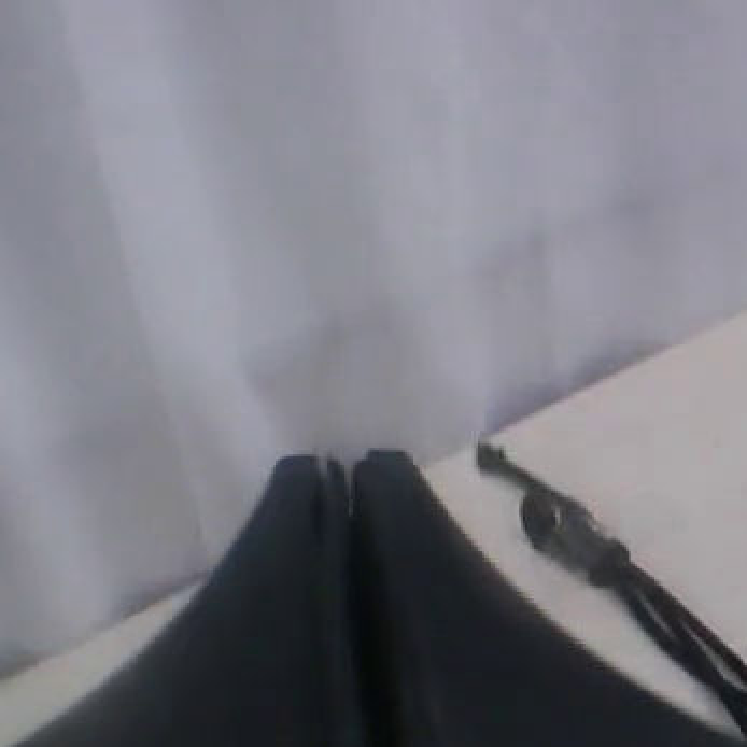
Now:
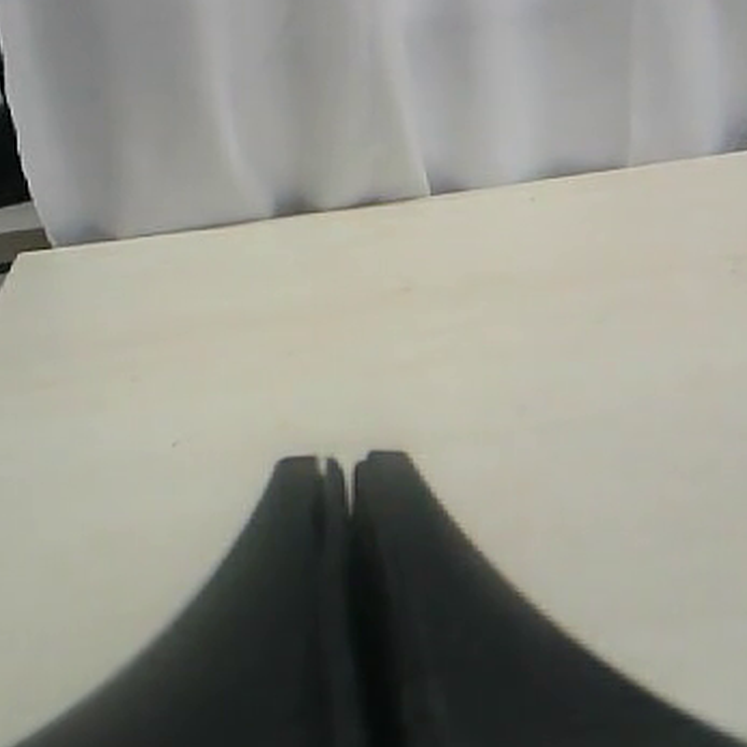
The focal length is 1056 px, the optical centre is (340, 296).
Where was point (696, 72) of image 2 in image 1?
[256, 463]
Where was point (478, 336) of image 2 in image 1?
out of view
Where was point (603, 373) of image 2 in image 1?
out of view
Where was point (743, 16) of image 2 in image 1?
[288, 397]
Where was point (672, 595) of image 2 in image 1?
out of view
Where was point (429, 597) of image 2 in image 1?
on the gripper
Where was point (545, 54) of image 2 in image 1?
[89, 498]
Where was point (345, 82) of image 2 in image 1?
out of view
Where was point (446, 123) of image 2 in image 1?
out of view
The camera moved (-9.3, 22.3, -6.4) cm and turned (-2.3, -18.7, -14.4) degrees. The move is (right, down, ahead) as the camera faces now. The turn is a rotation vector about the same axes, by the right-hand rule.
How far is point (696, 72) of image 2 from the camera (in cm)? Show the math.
In image 1: (256, 463)
Lens distortion: small
Corrected for the turn = (256, 463) rotated by (2.3, 18.7, 14.4) degrees = (567, 440)
Shift in y = 440 - 72 = 368 px
Pixels from centre = 440 - 296 = 144 px
Depth = (focal length × move down - pixels from centre × move ahead) / shift = (1056 × 22.3 - 144 × (-6.4)) / 368 = (23548.8 - (-921.6)) / 368 = 24470.4 / 368 = 66.5 cm
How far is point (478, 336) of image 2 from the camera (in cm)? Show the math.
In image 1: out of view, so can't triangulate
Depth by eye ≈ 53.5 cm
